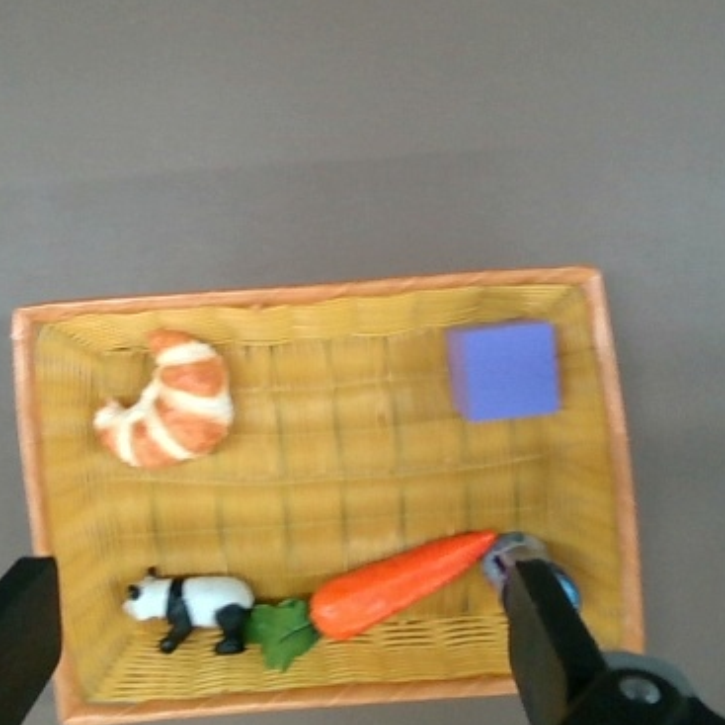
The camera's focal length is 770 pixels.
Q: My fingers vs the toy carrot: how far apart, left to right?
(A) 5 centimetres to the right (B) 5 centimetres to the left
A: (A)
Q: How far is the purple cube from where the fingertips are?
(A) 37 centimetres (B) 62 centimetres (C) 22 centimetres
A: (A)
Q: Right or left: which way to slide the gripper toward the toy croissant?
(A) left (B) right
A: (A)
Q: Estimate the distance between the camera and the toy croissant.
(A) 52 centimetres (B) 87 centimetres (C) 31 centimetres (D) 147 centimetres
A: (A)
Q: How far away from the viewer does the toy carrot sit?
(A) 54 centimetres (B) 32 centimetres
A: (A)
